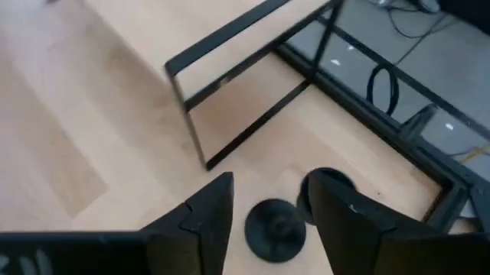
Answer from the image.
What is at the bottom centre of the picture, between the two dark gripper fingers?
It is a round, black, disc-like object.
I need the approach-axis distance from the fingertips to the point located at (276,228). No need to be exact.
13 centimetres forward.
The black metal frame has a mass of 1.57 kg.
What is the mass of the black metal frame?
The black metal frame has a mass of 1.57 kg.
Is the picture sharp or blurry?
Somewhat blurry.
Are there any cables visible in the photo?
Yes, there are.
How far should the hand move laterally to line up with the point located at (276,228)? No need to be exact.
Looks like 2 centimetres right.
